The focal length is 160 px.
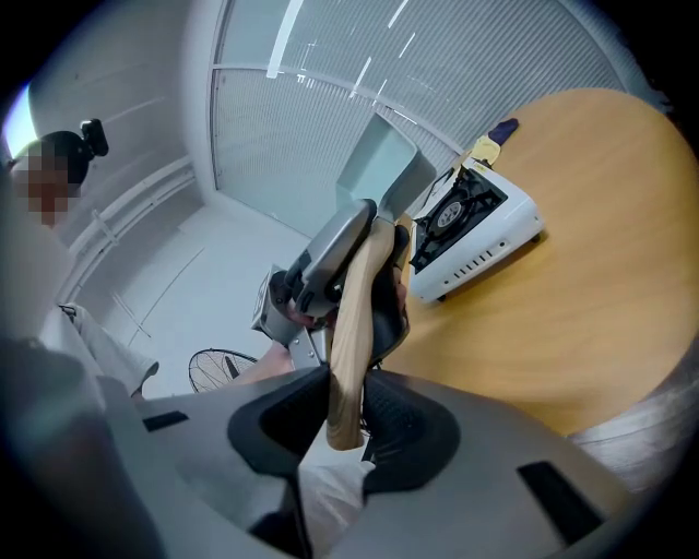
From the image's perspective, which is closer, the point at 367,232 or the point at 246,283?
the point at 367,232

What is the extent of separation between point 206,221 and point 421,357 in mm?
1991

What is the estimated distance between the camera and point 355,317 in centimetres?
10.5

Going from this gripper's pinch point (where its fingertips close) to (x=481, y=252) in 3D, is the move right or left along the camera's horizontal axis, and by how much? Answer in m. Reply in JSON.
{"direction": "right", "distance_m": 0.206}

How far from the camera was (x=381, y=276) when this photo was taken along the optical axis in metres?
0.133

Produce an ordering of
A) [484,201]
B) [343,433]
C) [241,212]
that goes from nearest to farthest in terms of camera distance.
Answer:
[343,433], [484,201], [241,212]

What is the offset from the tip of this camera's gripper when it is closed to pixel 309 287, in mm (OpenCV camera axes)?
(-26, -48, 24)

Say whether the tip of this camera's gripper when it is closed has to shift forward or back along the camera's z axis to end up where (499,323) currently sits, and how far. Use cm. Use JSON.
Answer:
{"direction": "forward", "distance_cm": 8.1}

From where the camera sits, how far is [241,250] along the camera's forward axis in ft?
4.109

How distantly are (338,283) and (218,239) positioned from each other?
1.655 meters

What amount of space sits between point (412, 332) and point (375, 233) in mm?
333

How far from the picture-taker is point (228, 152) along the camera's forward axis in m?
0.886

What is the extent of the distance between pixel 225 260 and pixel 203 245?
311mm

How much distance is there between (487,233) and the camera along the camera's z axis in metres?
0.197

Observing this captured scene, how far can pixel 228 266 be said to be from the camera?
1.168 metres

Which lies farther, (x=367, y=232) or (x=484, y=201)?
(x=484, y=201)

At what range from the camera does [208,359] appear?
604 mm

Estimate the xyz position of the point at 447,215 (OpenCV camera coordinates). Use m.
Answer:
(0.217, -0.146, 0.324)

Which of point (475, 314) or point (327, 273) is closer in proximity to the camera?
point (327, 273)

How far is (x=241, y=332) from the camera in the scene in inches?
39.49

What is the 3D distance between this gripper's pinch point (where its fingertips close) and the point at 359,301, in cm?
4.2

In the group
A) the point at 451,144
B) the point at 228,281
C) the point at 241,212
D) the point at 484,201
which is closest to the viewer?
the point at 484,201

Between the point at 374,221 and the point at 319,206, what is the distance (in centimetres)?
112.6

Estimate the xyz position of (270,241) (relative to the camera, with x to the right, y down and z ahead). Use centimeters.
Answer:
(-69.0, -34.1, 133.0)

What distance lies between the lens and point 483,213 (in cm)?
21.4

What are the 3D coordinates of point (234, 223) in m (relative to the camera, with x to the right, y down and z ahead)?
(-1.101, -0.552, 1.338)

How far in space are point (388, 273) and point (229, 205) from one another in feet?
5.828
